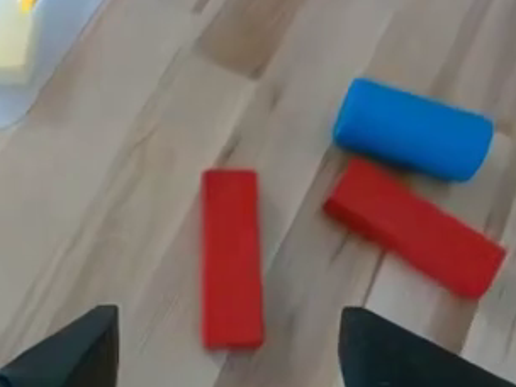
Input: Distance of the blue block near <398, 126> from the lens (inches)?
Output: 9.5 in
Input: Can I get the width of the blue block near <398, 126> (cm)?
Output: 3.0 cm
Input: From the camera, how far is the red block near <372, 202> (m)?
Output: 0.240 m
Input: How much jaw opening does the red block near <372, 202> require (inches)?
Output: 1.0 in
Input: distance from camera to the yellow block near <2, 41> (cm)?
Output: 21.0 cm
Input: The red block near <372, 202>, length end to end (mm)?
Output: 76 mm
